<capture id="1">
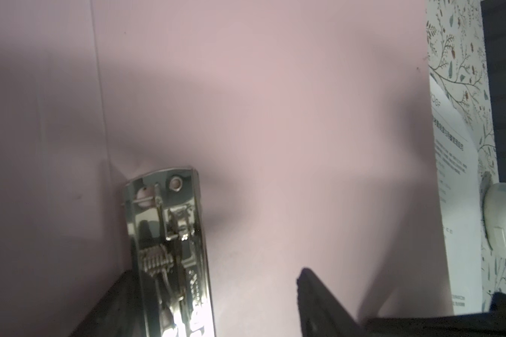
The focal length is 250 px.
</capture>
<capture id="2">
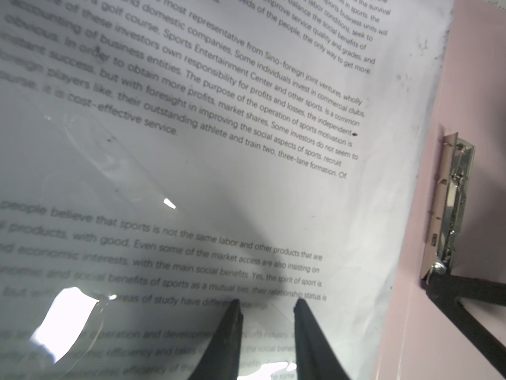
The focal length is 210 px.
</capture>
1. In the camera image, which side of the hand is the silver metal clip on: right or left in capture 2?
right
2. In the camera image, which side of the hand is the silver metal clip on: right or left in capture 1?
left
